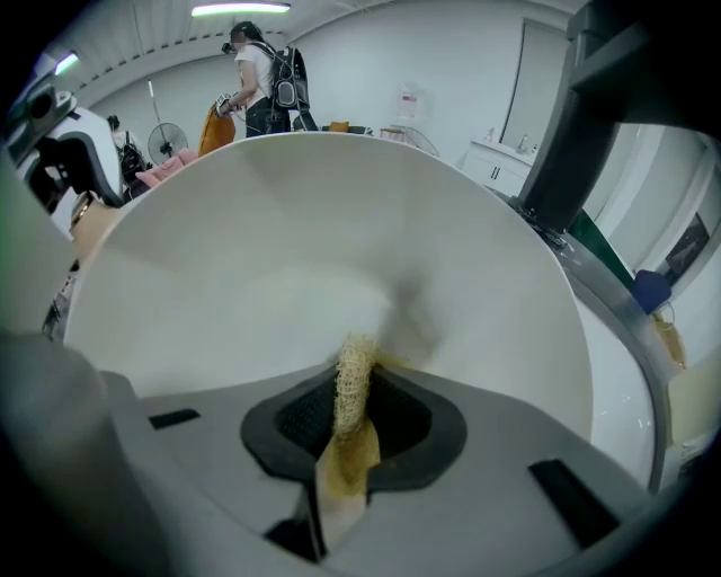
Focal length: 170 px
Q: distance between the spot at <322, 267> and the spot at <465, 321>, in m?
0.12 meters

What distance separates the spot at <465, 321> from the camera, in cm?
11 centimeters

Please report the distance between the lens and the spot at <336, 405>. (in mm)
90 millimeters

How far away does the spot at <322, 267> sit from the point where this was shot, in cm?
15 centimeters

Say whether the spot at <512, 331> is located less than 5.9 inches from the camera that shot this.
Yes

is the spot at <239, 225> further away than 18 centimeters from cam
No

